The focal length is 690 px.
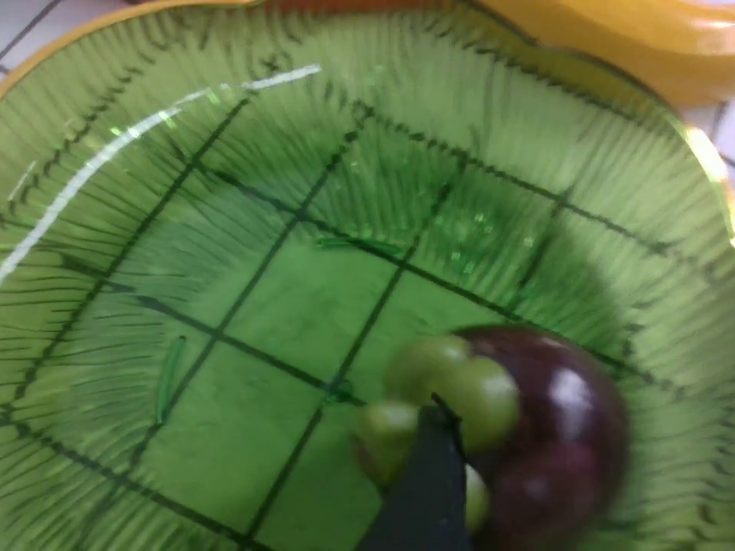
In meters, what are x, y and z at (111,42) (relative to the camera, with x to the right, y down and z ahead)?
(-0.077, -0.070, 0.213)

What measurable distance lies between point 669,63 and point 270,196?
0.142 m

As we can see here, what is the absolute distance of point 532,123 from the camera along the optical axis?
23.1 cm

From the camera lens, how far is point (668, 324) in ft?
0.677

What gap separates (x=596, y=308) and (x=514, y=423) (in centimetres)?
8.6

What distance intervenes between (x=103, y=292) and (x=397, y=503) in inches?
6.47

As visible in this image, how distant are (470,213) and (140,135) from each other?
0.113m

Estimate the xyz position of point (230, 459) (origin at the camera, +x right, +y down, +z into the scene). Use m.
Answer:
(-0.040, 0.053, 0.202)

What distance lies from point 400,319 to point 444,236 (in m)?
0.035

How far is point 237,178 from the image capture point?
9.47 inches

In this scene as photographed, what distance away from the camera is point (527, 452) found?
144mm

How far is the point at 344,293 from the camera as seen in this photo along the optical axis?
0.228m

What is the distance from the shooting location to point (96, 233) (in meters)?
0.228

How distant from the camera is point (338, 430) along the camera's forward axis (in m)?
0.206

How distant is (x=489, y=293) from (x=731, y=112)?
0.133 meters

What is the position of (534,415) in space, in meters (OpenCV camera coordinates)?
(0.036, 0.030, 0.148)

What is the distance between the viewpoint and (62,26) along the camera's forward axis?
26.4cm

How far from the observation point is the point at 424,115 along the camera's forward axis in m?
0.240
